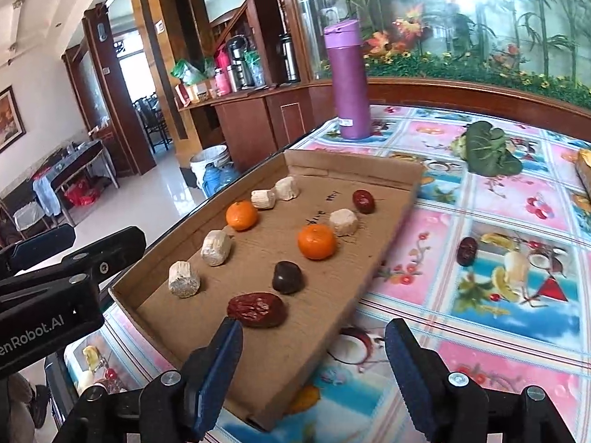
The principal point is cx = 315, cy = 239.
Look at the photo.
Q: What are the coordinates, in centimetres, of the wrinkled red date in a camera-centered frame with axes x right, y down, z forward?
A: (-3.9, 4.4, 19.9)
